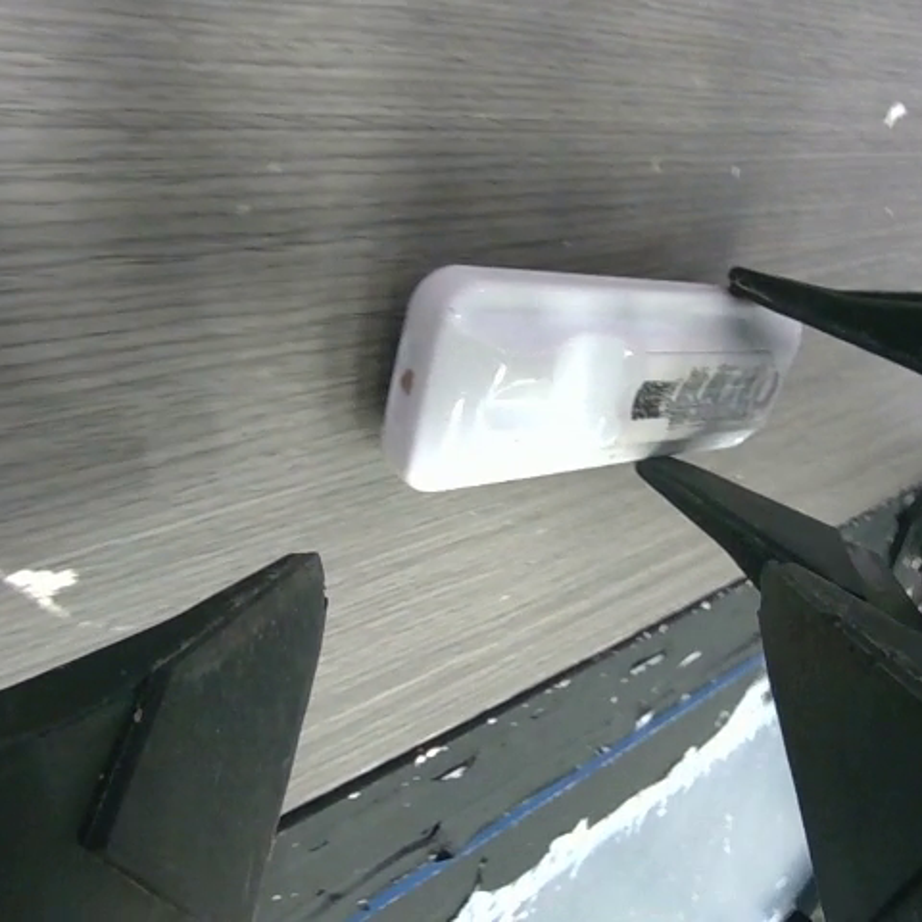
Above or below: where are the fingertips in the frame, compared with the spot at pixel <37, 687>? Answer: above
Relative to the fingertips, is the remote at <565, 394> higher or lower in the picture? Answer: higher
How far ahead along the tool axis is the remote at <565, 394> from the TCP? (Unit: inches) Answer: around 2.0 inches
